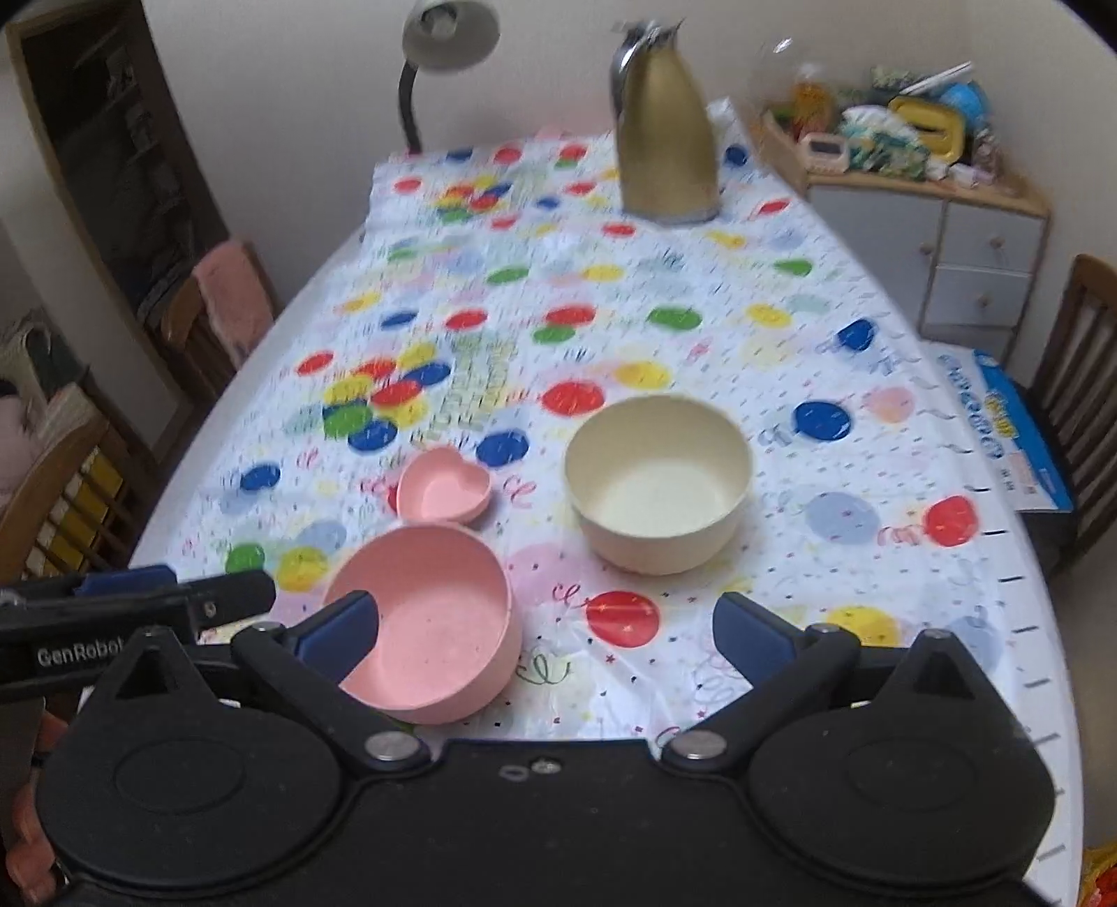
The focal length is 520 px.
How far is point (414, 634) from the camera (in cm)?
29.9
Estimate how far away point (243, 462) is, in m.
0.45
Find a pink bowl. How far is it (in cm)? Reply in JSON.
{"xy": [447, 644], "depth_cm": 29.3}
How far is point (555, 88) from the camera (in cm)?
82.0
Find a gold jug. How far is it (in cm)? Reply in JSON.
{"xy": [664, 133], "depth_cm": 52.4}
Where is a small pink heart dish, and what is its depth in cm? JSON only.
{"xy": [440, 486], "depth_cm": 37.9}
